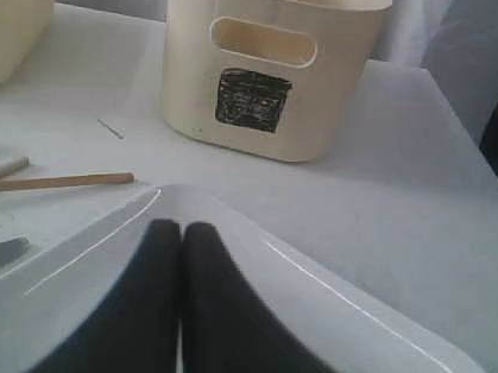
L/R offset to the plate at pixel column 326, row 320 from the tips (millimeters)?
right by 86 millimeters

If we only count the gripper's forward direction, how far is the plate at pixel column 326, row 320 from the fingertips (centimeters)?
~17.3 centimeters

